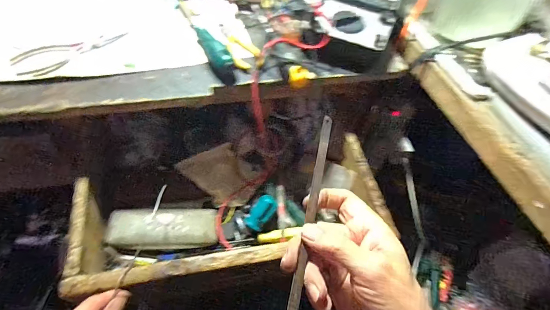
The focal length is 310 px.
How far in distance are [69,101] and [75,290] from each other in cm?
21.5

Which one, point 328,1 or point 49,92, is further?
point 328,1

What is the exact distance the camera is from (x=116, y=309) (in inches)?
12.31

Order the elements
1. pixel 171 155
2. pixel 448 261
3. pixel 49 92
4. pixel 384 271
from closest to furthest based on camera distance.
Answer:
pixel 384 271
pixel 49 92
pixel 171 155
pixel 448 261

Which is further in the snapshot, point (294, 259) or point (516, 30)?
point (516, 30)

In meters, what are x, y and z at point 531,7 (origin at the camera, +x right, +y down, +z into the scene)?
(0.311, -0.180, 0.422)

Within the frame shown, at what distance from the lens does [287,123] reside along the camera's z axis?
1.773 feet

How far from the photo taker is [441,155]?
68.2cm

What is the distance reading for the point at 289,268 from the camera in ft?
0.842

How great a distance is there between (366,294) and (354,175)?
0.790ft

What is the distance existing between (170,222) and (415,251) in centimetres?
46.4

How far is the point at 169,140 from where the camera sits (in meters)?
0.467

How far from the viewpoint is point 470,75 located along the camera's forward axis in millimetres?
431

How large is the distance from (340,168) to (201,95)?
0.230 m

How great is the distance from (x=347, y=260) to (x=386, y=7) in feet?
1.197

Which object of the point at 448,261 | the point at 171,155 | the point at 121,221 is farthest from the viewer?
the point at 448,261

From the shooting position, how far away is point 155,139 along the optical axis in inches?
18.05

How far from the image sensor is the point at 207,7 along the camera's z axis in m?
0.476

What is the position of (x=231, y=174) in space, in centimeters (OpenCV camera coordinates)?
(-7.3, 3.2, 50.3)

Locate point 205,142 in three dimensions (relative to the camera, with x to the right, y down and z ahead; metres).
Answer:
(-0.113, -0.020, 0.492)

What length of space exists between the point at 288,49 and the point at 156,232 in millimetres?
313

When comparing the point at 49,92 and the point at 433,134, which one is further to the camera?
the point at 433,134

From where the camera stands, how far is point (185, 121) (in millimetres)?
474
